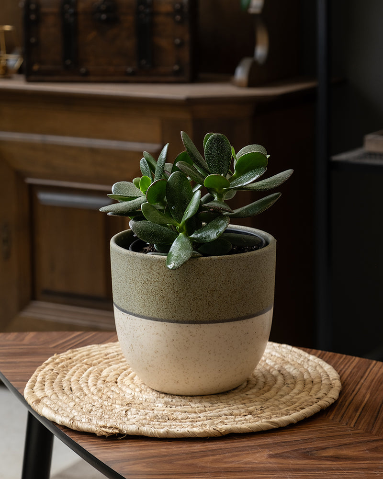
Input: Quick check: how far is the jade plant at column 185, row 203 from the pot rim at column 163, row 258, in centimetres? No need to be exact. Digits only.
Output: 5
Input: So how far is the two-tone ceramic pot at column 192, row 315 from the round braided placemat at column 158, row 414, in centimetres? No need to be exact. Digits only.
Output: 10
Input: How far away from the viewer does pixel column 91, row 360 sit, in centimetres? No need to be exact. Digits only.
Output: 108
